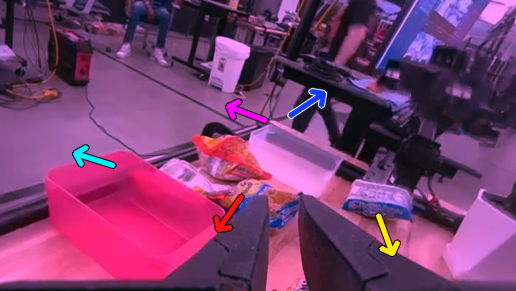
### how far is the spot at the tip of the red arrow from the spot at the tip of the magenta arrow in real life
I'd say 3.73 m.

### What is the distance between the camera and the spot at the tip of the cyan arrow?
I'd estimate 2.18 m.

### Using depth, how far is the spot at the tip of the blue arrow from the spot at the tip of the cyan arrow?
It comes to 1.72 m.

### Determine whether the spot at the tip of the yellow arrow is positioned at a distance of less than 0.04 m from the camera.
no

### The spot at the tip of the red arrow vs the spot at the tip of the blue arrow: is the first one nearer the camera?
yes

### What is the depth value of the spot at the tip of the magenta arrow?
It's about 4.09 m away.

